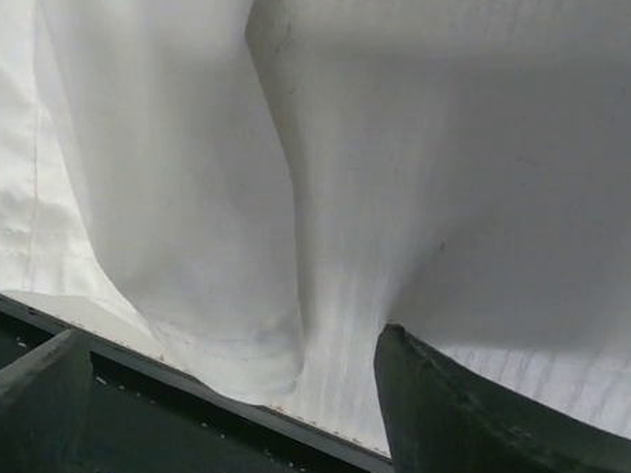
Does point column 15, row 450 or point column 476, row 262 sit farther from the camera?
point column 476, row 262
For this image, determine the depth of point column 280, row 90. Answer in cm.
13.7
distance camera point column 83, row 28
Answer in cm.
13.5
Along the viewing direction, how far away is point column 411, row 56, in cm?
12.2
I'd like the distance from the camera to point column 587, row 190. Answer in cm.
12.2
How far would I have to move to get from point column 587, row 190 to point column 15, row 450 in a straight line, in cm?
11.3
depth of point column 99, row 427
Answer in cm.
24.4
